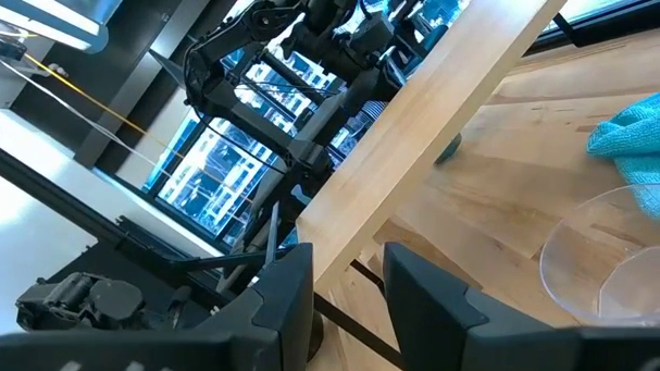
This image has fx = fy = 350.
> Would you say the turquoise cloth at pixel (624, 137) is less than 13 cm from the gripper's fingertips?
no
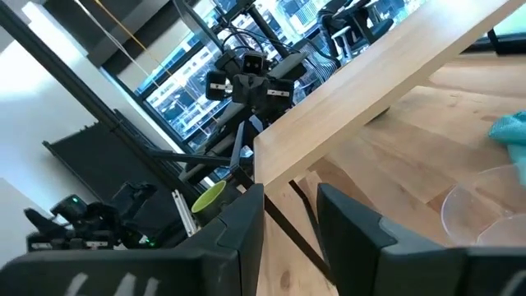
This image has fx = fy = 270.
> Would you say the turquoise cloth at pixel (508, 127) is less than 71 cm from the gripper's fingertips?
yes
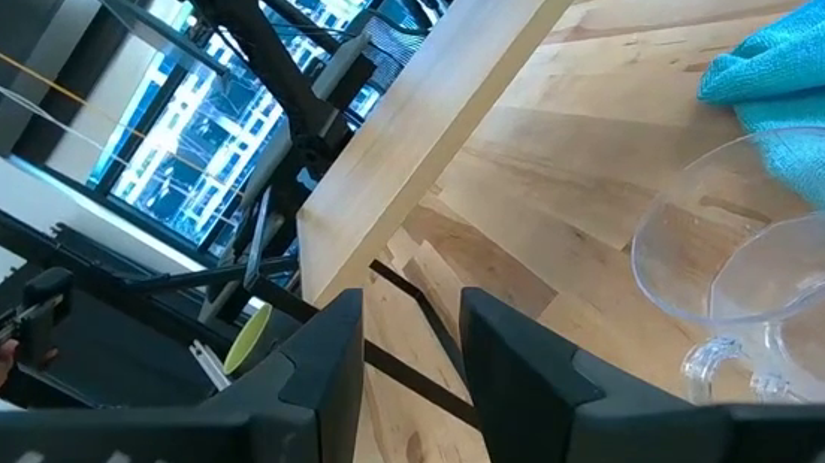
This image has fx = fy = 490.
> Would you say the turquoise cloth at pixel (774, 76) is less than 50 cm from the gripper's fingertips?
yes
